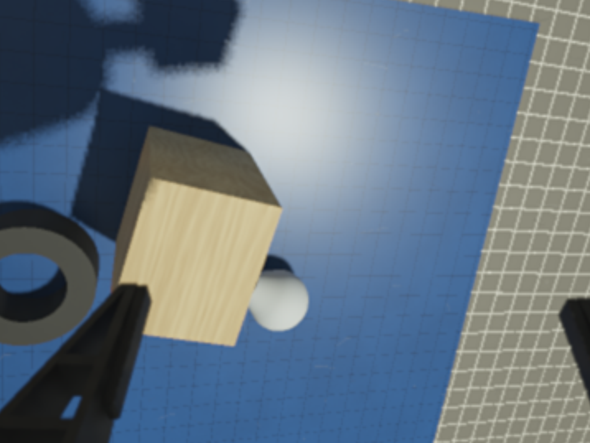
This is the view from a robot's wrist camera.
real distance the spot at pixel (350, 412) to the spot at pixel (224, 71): 0.210 m
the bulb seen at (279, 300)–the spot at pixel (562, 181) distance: 0.175 m
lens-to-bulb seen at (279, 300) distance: 0.260 m
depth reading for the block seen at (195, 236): 0.192 m
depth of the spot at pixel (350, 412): 0.335 m
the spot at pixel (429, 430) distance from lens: 0.358 m
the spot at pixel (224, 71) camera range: 0.236 m
